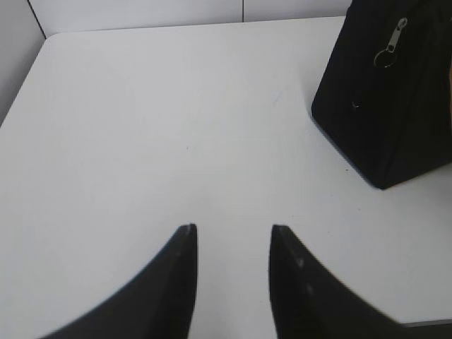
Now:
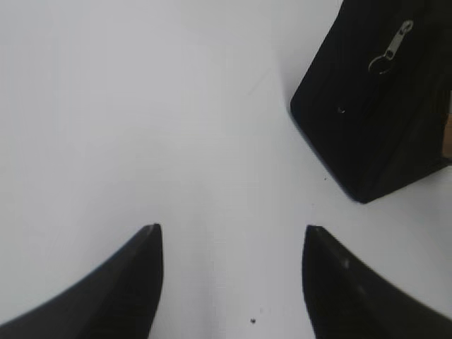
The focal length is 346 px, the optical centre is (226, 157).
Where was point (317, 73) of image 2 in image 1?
[332, 75]
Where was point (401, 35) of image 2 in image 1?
[398, 31]
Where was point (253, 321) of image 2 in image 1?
hidden
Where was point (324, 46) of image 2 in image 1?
[336, 50]
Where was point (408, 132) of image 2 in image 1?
[414, 113]
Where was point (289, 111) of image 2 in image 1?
[311, 114]
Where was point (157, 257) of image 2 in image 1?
on the gripper
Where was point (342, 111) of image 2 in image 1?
[356, 106]
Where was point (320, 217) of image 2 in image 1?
[342, 202]
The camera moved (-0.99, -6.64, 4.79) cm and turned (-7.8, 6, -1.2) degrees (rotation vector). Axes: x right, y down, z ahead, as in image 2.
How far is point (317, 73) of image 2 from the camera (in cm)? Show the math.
In image 1: (332, 75)
Lens distortion: small
Without the rotation = (332, 75) rotated by (7.8, -6, 1.2) degrees = (299, 28)
Disparity in y = 28 - 73 = -45 px
Pixels from centre = 28 - 157 = -129 px
Depth = (focal length × move down - pixels from centre × move ahead) / disparity = (346 × (-6.64) - (-129) × 4.79) / (-45) = (-2297.44 - (-617.91)) / (-45) = -1679.53 / (-45) = 37.3 cm
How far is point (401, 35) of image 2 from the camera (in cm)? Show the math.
In image 1: (398, 31)
Lens distortion: small
Without the rotation = (398, 31) rotated by (7.8, -6, 1.2) degrees = (367, -15)
Disparity in y = -15 - 35 = -50 px
Pixels from centre = -15 - 157 = -172 px
Depth = (focal length × move down - pixels from centre × move ahead) / disparity = (346 × (-6.64) - (-172) × 4.79) / (-50) = (-2297.44 - (-823.88)) / (-50) = -1473.56 / (-50) = 29.5 cm
